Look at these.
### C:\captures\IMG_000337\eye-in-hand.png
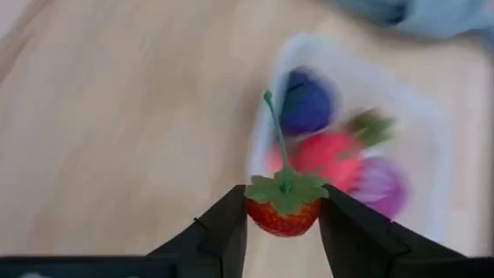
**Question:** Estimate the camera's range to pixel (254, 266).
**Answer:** around 8.3 inches

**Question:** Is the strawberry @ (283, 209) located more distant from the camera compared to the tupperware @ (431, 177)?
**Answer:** no

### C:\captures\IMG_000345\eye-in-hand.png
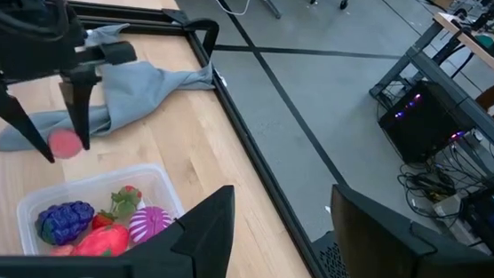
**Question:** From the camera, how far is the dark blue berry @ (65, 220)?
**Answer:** around 13.2 inches

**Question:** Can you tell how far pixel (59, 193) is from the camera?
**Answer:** around 13.9 inches

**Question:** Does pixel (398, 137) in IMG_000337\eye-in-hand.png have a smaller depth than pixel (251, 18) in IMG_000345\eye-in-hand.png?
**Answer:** yes

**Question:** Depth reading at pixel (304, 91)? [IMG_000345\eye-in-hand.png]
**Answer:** around 91.9 inches

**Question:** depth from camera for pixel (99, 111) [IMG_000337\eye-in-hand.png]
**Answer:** around 7.4 inches

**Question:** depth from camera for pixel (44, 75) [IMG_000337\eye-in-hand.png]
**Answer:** around 7.1 inches

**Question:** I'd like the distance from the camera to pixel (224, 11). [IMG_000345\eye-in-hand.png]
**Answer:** around 103.8 inches

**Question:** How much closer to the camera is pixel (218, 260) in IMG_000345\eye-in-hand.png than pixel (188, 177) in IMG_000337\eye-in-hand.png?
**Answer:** 4.9 inches

